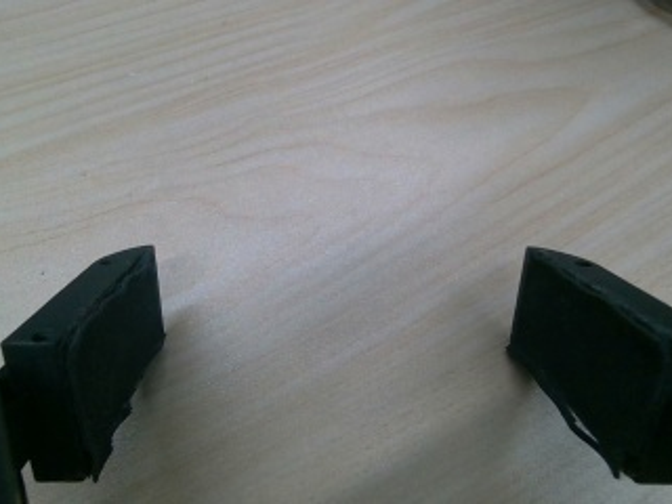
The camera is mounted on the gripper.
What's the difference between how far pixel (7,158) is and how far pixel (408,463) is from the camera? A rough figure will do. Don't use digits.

One inch

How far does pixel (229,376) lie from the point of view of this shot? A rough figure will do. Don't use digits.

Four inches

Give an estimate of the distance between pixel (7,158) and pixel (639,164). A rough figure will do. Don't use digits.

Seven inches

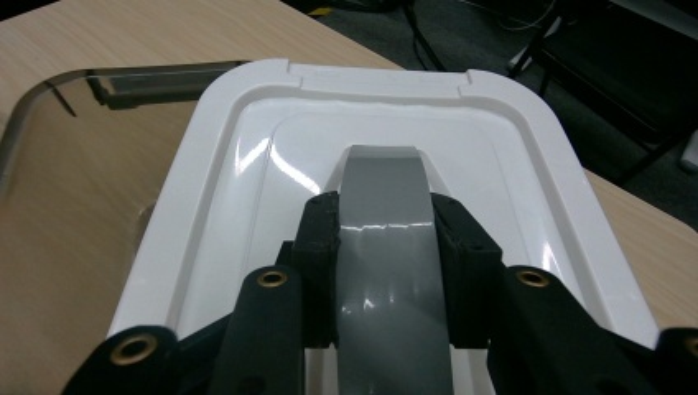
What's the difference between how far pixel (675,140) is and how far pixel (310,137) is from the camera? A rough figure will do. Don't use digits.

Twenty-nine inches

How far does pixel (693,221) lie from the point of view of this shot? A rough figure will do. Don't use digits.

Forty-seven inches

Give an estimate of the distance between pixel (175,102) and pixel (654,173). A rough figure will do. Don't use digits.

Sixty-four inches

